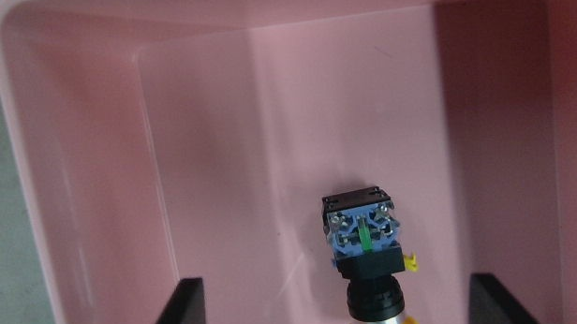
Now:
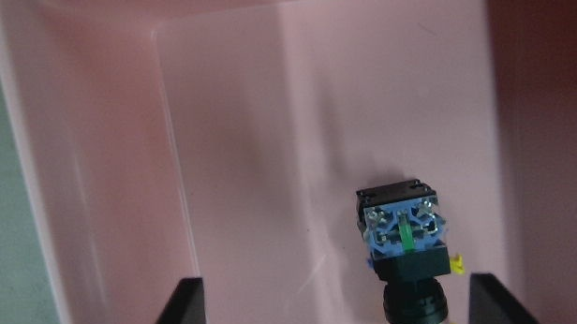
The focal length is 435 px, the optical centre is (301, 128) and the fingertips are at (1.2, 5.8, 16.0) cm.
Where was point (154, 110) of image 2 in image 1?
[135, 127]
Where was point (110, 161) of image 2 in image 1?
[97, 176]
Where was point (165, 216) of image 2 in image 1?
[146, 226]
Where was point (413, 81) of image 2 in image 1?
[371, 98]
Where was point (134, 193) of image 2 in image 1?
[118, 205]
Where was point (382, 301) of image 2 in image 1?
[346, 297]
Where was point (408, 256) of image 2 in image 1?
[367, 255]
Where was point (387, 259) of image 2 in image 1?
[349, 259]
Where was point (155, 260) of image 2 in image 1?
[138, 267]
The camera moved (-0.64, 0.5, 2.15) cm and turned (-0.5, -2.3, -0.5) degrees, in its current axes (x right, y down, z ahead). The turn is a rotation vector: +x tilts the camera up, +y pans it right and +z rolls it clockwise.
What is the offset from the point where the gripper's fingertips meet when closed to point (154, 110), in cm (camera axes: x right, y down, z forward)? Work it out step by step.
In image 1: (135, 127)
Lens distortion: small
Without the rotation = (135, 127) rotated by (0.5, 2.3, 0.5) degrees = (155, 122)
Shift in y = 122 - 110 = 12 px
Pixels from centre = 122 - 128 = -6 px
Depth = (focal length · move down - pixels from centre · move ahead) / shift = (435 · 0.5 - (-6) · 2.15) / 12 = (217.5 - (-12.9)) / 12 = 230.4 / 12 = 19.2 cm
Right of the camera = (x - centre x) · depth / focal length = (154 - 301) · 19.2 / 435 = -6.5 cm
Down from the camera = (y - centre y) · depth / focal length = (110 - 128) · 19.2 / 435 = -0.8 cm
Offset = (right, down, depth) - fingertips = (-6.5, -0.8, 19.2) - (1.2, 5.8, 16.0) = (-7.7, -6.6, 3.2) cm
Would the fingertips close on that exact spot? no
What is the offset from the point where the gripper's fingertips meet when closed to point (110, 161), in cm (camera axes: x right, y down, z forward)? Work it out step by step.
In image 1: (97, 176)
Lens distortion: small
Without the rotation = (97, 176) rotated by (0.5, 2.3, 0.5) degrees = (118, 170)
Shift in y = 170 - 161 = 9 px, too small to triangulate
Estimated depth ≈ 15.2 cm
Right of the camera = (x - centre x) · depth / focal length = (110 - 301) · 15.2 / 435 = -6.7 cm
Down from the camera = (y - centre y) · depth / focal length = (161 - 128) · 15.2 / 435 = 1.2 cm
Offset = (right, down, depth) - fingertips = (-6.7, 1.2, 15.2) - (1.2, 5.8, 16.0) = (-7.9, -4.6, -0.8) cm
Would the fingertips close on that exact spot? no
